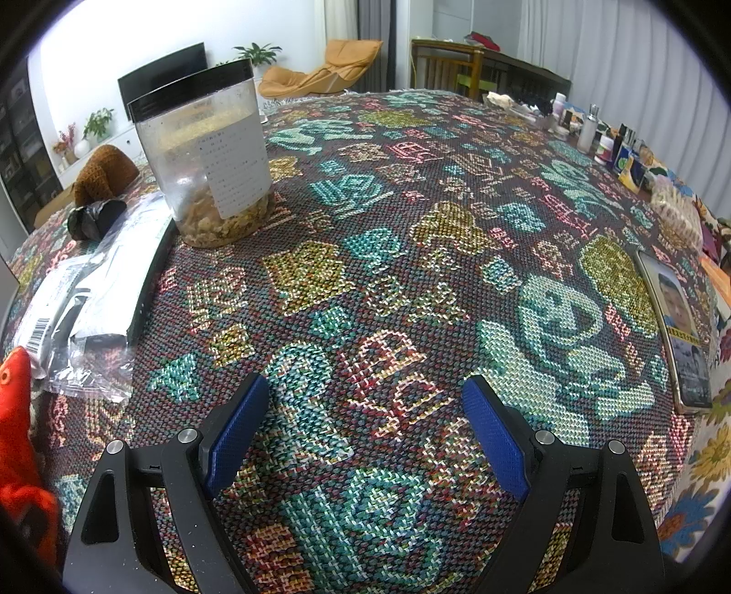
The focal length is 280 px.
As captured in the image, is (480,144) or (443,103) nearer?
(480,144)

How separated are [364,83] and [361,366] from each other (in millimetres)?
2436

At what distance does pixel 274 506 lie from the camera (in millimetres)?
82

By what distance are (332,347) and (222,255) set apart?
4.00 inches

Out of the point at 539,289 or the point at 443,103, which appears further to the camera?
the point at 443,103

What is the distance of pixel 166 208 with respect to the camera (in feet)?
0.614

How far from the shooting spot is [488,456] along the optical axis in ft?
0.256

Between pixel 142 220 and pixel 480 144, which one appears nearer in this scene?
pixel 142 220

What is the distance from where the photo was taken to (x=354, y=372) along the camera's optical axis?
0.118 meters

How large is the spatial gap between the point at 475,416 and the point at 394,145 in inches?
10.70

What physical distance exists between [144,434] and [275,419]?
71mm

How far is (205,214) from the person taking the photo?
0.151 m

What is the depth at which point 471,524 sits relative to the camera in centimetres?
7.5

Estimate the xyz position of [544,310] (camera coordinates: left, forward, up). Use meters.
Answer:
(-0.101, 0.134, -0.004)

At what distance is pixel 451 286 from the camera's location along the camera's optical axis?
143 millimetres

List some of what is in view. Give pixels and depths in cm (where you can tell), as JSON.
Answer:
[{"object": "black lid", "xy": [192, 88], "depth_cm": 9.1}, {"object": "phone", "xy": [680, 329]}]

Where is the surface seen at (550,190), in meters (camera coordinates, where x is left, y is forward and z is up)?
(-0.192, 0.225, 0.116)

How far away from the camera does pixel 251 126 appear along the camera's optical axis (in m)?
0.135
